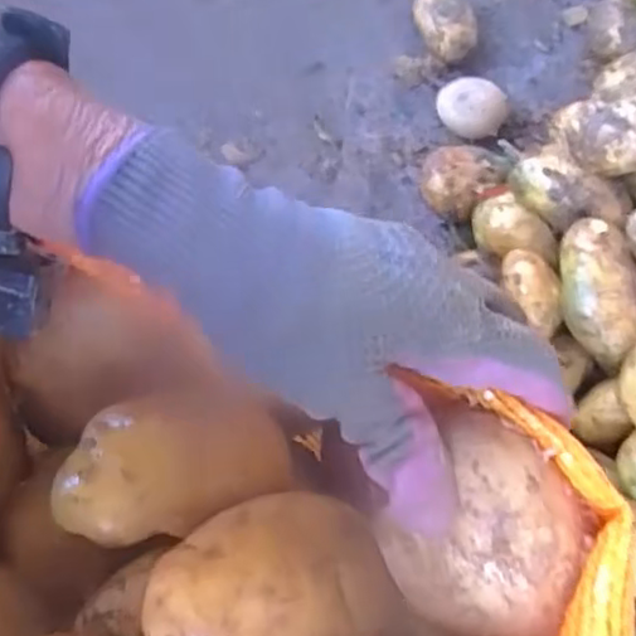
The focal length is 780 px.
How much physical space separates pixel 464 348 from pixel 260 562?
3.80 inches

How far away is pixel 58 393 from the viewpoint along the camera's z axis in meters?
0.354

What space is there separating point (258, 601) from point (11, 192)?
0.494 feet

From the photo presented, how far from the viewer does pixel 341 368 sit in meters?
0.242

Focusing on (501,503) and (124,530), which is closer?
(501,503)

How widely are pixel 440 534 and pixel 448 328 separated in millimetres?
67

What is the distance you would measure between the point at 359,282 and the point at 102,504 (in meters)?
0.132

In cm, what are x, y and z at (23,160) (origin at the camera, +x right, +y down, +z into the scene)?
(-9.0, -4.8, 23.5)

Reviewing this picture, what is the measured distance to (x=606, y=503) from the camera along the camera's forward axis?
26.2cm

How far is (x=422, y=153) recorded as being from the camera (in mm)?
798

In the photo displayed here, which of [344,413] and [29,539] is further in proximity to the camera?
[29,539]

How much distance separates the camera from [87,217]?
0.777ft

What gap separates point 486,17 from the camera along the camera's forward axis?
890mm

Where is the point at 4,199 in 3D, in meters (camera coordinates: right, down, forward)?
(-0.100, -0.038, 0.247)

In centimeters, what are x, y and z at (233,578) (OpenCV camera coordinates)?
(-2.7, 8.1, 25.5)

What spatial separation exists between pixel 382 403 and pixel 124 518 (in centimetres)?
11.1

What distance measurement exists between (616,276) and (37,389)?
431mm

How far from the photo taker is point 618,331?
0.579 metres

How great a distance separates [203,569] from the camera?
0.837ft

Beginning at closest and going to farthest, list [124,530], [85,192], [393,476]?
[85,192] < [393,476] < [124,530]

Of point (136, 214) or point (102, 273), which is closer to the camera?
point (136, 214)

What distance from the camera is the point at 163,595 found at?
0.249 meters

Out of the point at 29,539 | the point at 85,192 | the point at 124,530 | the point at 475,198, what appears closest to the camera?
the point at 85,192
